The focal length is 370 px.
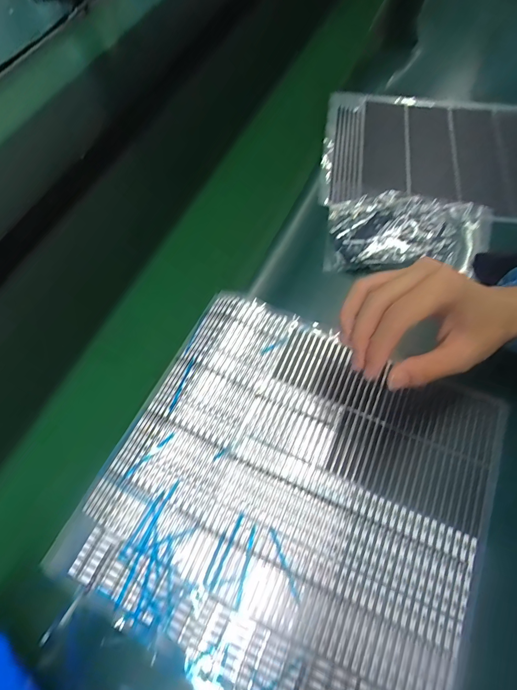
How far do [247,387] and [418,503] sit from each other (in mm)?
185

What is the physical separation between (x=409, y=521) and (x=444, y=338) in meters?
0.162

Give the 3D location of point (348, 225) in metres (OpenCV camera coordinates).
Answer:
(0.109, -0.145, 0.454)

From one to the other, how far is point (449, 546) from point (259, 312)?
10.85 inches

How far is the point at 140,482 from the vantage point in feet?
1.095

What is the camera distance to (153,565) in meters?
0.310

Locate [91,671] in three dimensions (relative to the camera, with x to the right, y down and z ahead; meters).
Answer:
(-0.124, 0.243, 0.279)

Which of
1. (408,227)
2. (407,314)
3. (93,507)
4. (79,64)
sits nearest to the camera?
(407,314)

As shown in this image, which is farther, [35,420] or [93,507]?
[35,420]

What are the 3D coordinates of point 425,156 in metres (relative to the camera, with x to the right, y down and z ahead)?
(0.286, -0.322, 0.640)

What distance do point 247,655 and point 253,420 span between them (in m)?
0.178

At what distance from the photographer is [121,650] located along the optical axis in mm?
284

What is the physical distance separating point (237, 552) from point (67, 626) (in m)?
0.141

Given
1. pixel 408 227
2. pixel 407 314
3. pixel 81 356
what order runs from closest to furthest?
pixel 407 314 → pixel 408 227 → pixel 81 356

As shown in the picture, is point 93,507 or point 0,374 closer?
point 93,507

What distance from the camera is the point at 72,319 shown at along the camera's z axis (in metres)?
0.544

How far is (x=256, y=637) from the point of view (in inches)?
11.22

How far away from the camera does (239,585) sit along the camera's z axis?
30.0 cm

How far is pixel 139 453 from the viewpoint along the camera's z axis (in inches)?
13.65

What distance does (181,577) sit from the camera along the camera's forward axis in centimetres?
30.3

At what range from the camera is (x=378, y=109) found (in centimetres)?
56.0

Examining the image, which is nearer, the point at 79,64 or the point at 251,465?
the point at 251,465

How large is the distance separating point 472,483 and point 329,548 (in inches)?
5.53
